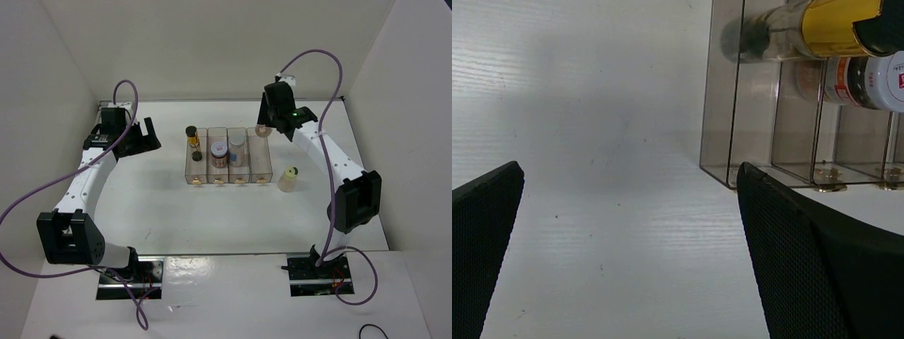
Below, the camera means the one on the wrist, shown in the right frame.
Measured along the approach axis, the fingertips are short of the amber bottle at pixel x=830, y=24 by 9.6 centimetres.
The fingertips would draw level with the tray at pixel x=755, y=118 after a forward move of 15.6 centimetres.
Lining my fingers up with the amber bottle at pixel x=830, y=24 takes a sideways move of 11.2 centimetres right.
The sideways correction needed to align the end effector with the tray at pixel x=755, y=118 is 11.6 centimetres right.
